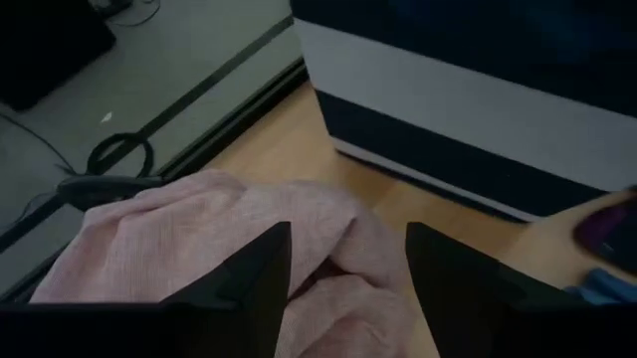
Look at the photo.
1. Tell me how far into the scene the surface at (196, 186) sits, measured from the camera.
approx. 0.239 metres
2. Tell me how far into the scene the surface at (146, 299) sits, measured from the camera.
approx. 0.200 metres
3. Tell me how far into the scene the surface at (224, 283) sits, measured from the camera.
approx. 0.065 metres
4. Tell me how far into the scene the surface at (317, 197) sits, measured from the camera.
approx. 0.182 metres
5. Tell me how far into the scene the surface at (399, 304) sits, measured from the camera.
approx. 0.205 metres
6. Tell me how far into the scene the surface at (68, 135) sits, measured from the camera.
approx. 1.499 metres
